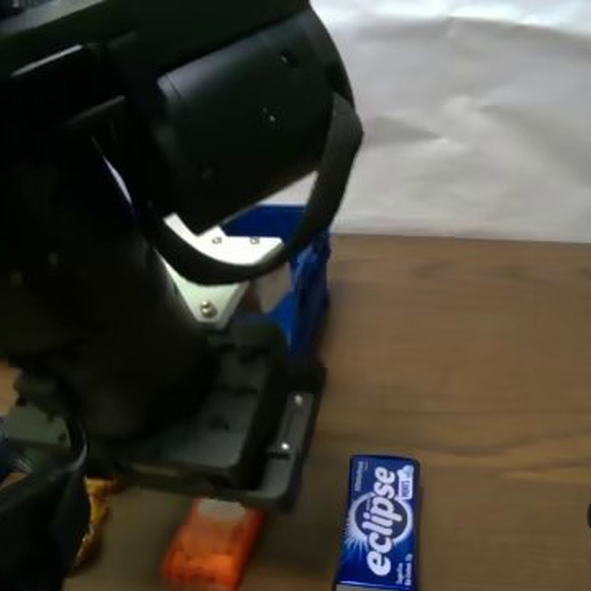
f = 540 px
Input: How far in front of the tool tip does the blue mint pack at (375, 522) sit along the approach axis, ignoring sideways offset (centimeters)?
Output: Approximately 10.6 cm
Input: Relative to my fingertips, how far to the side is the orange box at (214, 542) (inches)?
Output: Left by 2.6 in
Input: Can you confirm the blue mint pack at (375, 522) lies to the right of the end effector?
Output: Yes
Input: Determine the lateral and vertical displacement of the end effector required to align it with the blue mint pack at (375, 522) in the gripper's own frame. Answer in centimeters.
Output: Right by 1.2 cm, down by 14.5 cm
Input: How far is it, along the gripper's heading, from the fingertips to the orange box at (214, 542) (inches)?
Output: Approximately 4.0 in
